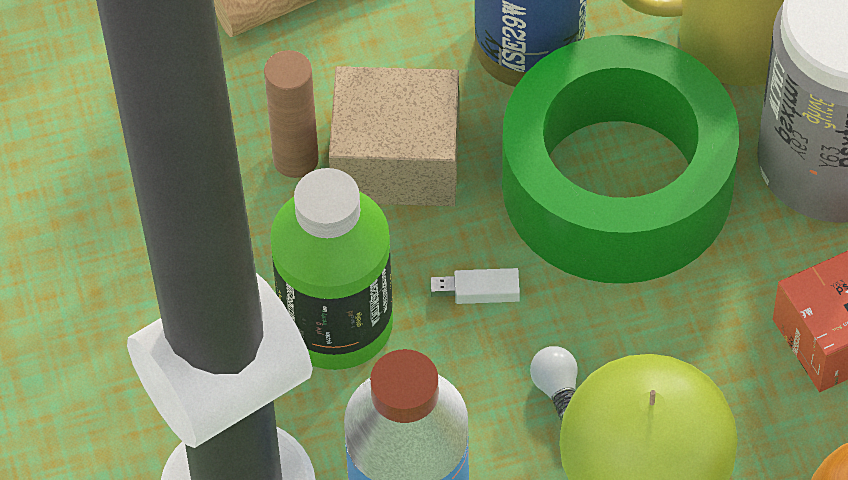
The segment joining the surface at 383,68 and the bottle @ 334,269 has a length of 0.15 m.
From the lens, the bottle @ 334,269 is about 1.51 m away.
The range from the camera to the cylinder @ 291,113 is 1.59 m.
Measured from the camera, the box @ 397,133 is 1.60 m away.
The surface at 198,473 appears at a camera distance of 1.47 m.
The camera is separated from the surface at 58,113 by 1.66 m.
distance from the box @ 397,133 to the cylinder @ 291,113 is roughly 0.05 m
